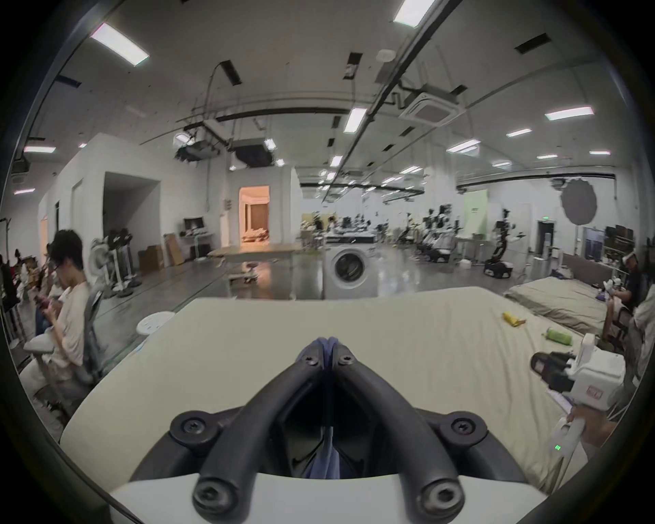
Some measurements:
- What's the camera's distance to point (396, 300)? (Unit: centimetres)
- Close to 105.1 centimetres.
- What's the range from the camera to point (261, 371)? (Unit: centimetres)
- Approximately 50.9 centimetres.
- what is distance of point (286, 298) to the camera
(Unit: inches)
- That's 99.3 inches.
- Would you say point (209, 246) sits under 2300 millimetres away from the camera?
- Nope.
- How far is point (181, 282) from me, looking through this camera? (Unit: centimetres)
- 301.2 centimetres, roughly.
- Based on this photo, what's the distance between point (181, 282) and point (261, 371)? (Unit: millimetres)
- It comes to 3617 millimetres.
